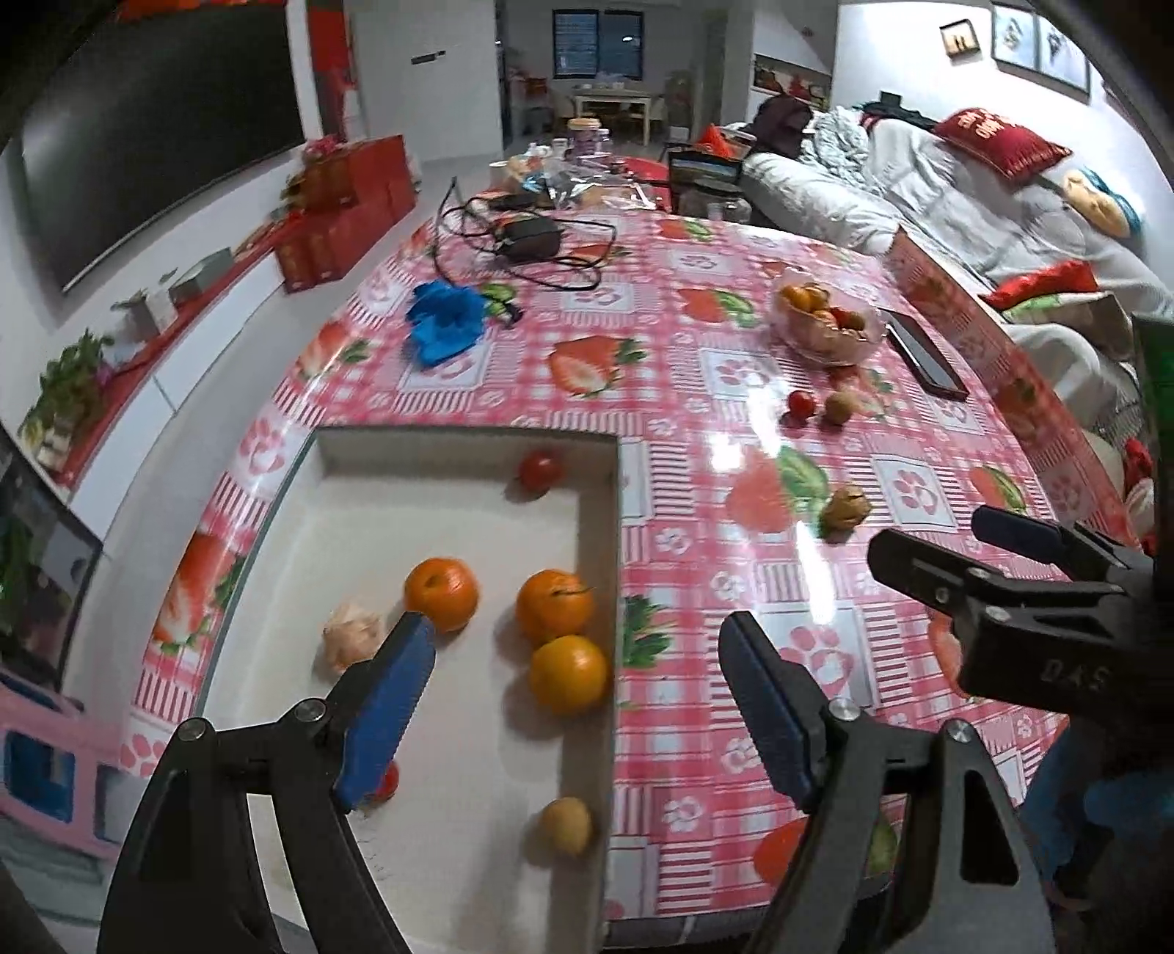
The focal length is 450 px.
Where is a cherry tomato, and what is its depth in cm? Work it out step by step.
Location: (540, 472)
Edges: (522, 486), (555, 456)
Span in the image = √((555 - 522)² + (486 - 456)²) = 45 px
True span ≈ 2.7 cm
Depth = focal length · true span / span in the image = 450 · 2.7 / 45 = 27.0 cm
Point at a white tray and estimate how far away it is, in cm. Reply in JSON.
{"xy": [467, 875], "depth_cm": 14.5}
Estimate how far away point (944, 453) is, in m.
0.305
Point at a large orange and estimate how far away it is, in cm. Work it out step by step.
Location: (442, 591)
Edges: (413, 570), (472, 613)
Span in the image = √((472 - 413)² + (613 - 570)²) = 73 px
True span ≈ 3.5 cm
Depth = focal length · true span / span in the image = 450 · 3.5 / 73 = 21.6 cm
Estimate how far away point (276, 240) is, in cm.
151.9
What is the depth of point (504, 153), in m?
3.464
